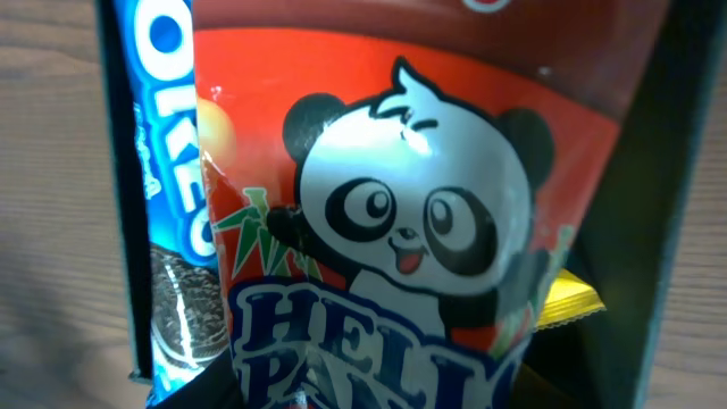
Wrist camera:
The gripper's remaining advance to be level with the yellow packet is 4.8 centimeters.
